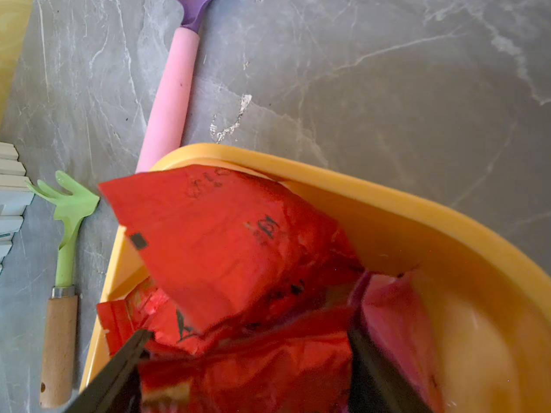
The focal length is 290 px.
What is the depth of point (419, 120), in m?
0.14
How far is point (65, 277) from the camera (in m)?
0.26
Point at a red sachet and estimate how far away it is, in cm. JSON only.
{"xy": [274, 389], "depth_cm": 6.4}
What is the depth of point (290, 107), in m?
0.17
